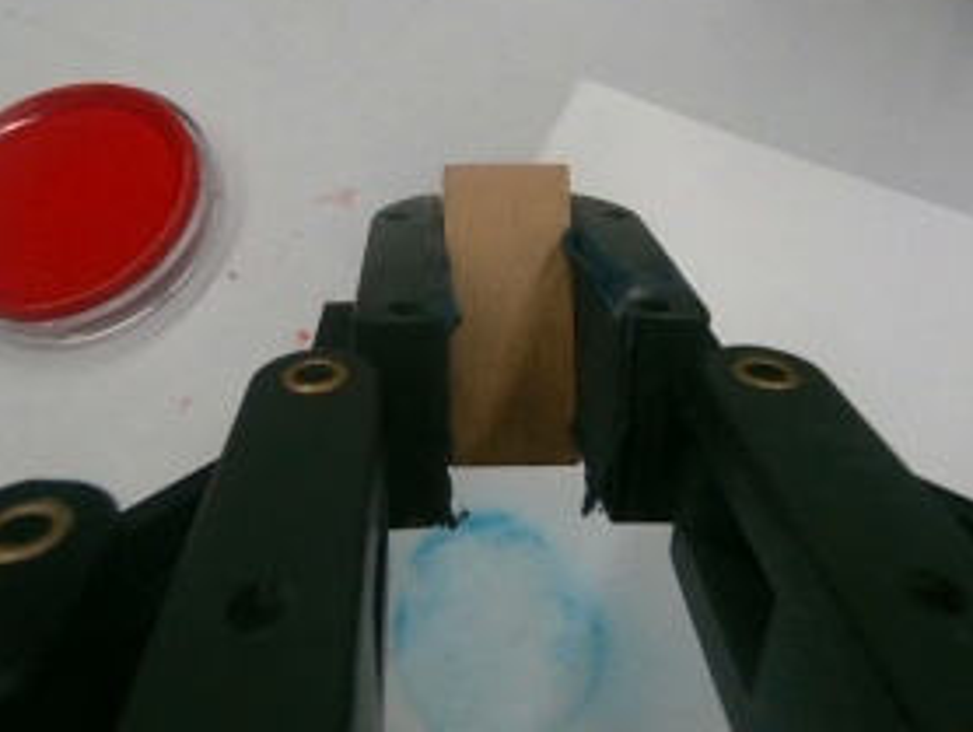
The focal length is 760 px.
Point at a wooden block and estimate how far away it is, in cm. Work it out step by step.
Location: (505, 201)
Endpoints: (506, 164), (514, 462)
Size in the image = √((514 - 506)² + (462 - 164)²) = 298 px
True size ≈ 3.9 cm
Distance = focal length × true size / size in the image = 760 × 3.9 / 298 = 9.9 cm
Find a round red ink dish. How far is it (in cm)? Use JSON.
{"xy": [75, 201], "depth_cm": 20.7}
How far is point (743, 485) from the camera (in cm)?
6.8
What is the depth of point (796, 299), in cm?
19.3
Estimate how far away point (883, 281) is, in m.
0.193
